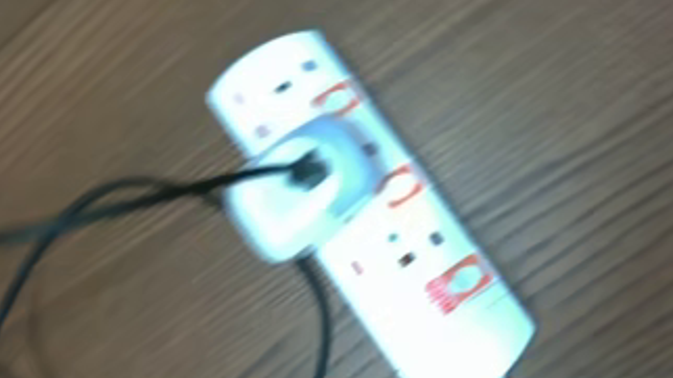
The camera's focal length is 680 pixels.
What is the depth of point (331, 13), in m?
0.38
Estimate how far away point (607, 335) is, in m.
0.33
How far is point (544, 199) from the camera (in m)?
0.34
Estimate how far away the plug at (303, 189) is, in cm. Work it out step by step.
Real span ≈ 7.1 cm
Endpoints: (245, 235), (360, 145)
Apparent span = √((360 - 245)² + (235 - 145)²) = 146 px
Distance = focal length · real span / apparent span = 680 · 7.1 / 146 = 33.1 cm
